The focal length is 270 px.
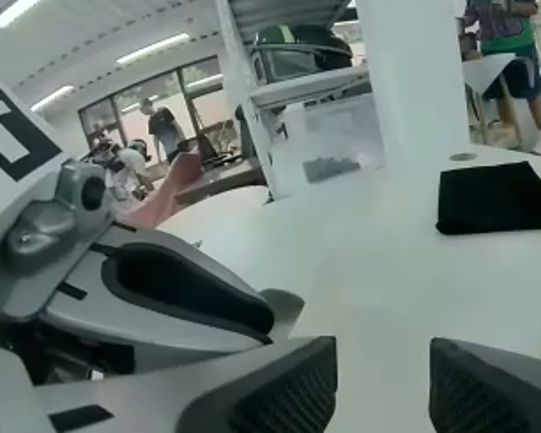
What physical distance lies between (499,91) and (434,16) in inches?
45.88

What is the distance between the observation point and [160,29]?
3971 mm

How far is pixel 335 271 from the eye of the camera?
0.851 feet

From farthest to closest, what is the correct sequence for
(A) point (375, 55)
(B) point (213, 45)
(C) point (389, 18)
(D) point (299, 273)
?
(B) point (213, 45), (A) point (375, 55), (C) point (389, 18), (D) point (299, 273)

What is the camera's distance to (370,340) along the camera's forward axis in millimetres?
168

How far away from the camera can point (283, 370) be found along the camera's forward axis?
73 mm

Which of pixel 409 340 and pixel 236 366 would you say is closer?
pixel 236 366

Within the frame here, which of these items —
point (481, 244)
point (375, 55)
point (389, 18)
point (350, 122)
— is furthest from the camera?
point (350, 122)

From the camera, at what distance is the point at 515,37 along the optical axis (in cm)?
92.3

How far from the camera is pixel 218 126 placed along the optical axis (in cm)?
511.3

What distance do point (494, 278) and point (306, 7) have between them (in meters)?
1.51

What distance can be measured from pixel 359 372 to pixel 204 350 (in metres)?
0.10

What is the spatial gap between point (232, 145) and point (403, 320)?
5169 mm

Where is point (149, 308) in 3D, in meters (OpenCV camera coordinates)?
(-0.057, 0.041, 0.127)

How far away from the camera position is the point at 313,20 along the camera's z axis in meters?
1.39

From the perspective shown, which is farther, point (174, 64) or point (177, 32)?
point (174, 64)

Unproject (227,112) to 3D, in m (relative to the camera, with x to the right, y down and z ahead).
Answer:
(-0.900, -1.958, 5.217)

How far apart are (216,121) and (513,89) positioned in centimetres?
500.1

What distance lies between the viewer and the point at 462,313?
146mm

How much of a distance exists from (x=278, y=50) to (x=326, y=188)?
0.69 m

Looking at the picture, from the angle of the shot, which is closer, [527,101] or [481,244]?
[481,244]

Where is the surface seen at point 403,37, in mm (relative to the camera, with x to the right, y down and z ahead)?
(347, -536, 627)

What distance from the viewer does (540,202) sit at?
0.19 meters
